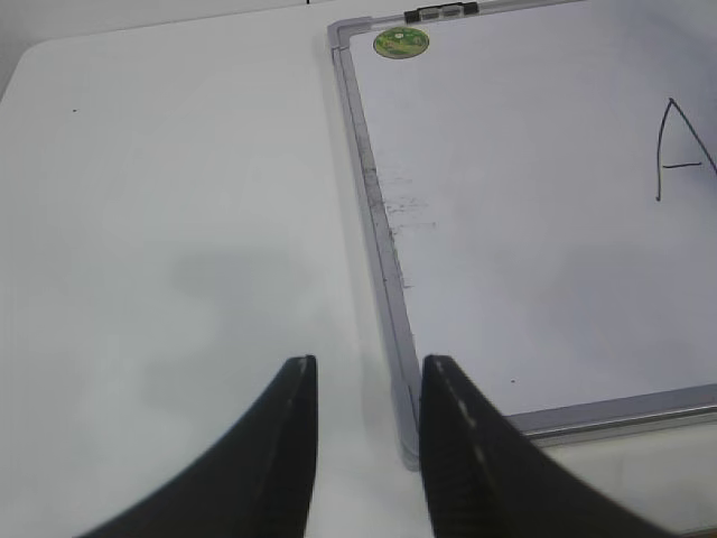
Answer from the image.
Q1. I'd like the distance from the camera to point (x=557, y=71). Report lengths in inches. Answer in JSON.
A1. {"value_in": 18.9}

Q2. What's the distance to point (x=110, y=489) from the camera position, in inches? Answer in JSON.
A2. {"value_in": 11.8}

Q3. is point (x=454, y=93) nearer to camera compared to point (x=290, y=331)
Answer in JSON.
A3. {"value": false}

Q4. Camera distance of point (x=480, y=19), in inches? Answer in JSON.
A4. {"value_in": 21.2}

